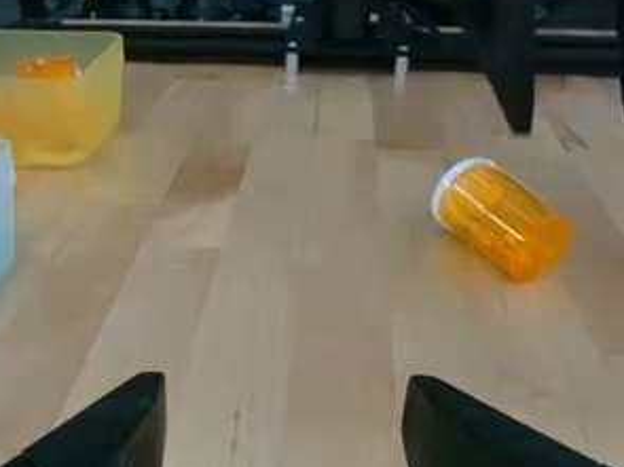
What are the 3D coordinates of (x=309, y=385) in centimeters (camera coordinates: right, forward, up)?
(-0.2, 30.4, -6.8)

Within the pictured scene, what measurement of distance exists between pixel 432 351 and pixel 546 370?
0.168 ft

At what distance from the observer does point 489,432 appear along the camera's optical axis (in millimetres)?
84

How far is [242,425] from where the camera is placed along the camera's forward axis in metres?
0.280

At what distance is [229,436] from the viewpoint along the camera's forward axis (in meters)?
0.274

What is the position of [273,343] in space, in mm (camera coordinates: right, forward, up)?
(-19, 328, -53)

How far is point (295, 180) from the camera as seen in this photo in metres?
0.486

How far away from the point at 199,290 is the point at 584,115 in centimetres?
41.1

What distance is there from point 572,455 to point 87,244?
35.7 centimetres

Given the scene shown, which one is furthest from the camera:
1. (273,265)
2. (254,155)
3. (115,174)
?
(254,155)

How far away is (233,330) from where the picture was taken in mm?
334

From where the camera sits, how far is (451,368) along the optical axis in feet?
1.055

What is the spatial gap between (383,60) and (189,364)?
1.591 ft

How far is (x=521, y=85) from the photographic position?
332mm

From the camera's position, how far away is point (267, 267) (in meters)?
0.387

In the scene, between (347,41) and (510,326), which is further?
(347,41)

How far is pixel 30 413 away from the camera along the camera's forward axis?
0.276 m

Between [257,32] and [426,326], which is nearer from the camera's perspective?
[426,326]

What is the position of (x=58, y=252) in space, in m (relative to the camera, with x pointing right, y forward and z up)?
(-0.149, 0.387, -0.011)

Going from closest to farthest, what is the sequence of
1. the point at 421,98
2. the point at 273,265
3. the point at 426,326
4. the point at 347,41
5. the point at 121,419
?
the point at 121,419 → the point at 426,326 → the point at 273,265 → the point at 421,98 → the point at 347,41

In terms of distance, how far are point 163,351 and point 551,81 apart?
529 mm

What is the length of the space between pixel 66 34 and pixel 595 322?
0.449 metres

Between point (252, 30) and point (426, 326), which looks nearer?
point (426, 326)
